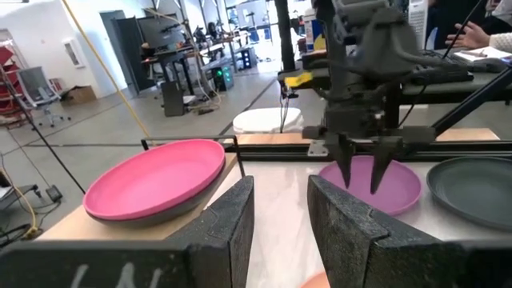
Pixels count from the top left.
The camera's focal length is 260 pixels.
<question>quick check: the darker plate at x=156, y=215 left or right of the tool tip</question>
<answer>Left.</answer>
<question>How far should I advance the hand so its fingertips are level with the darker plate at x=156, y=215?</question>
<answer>~14.4 cm.</answer>
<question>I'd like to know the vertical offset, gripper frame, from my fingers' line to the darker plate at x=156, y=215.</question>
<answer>Down by 11.3 cm.</answer>
